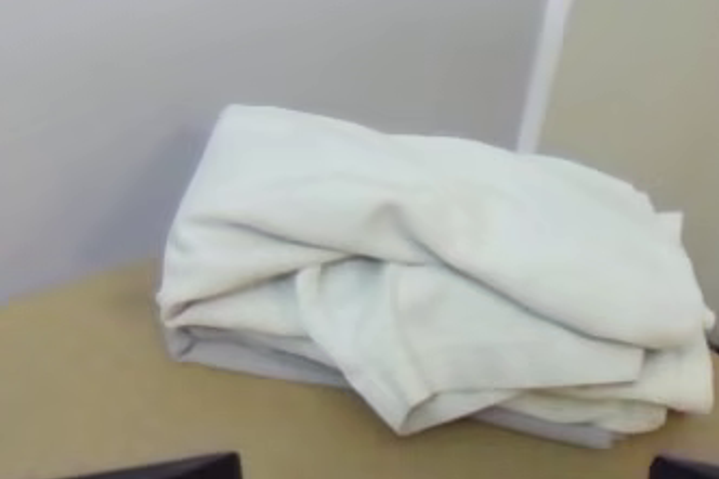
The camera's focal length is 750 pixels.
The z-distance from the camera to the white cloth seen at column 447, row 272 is 0.387 m.
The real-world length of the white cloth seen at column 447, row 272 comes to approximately 0.289 m.
